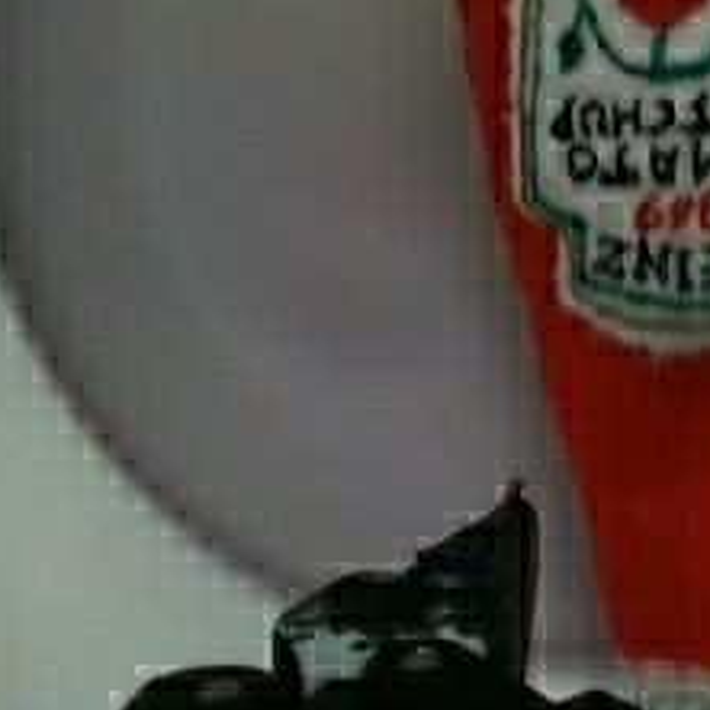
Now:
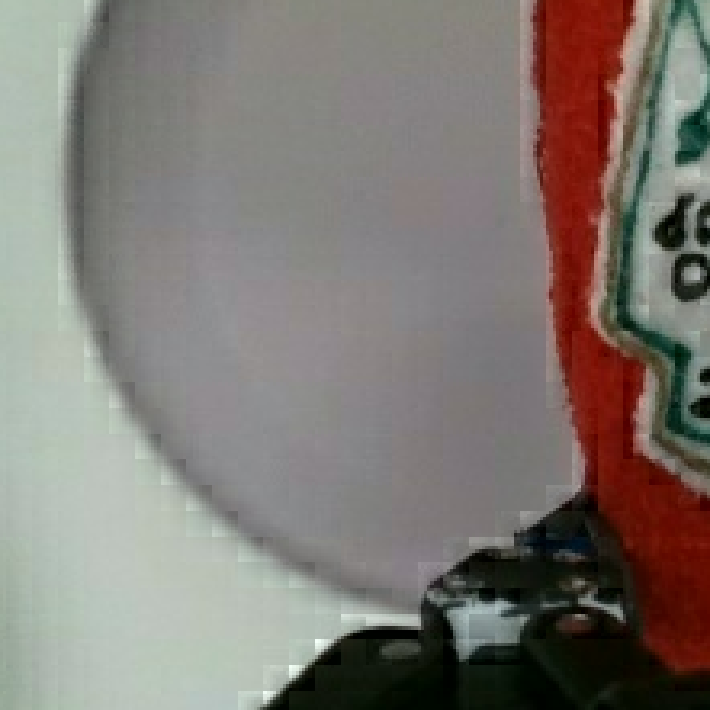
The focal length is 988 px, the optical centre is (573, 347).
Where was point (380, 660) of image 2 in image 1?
on the gripper
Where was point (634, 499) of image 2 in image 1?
moved
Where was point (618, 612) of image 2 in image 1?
on the gripper
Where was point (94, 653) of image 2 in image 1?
out of view
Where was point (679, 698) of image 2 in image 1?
on the gripper
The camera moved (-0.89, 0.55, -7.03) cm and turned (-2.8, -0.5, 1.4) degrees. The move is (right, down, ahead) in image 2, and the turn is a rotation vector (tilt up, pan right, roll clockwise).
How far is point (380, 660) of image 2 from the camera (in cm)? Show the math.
Match in image 1: it moves with the camera, so can't triangulate
Estimated depth ~ 10.1 cm
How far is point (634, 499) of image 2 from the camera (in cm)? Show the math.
Match in image 1: it moved, so can't triangulate
Estimated depth ~ 13.9 cm
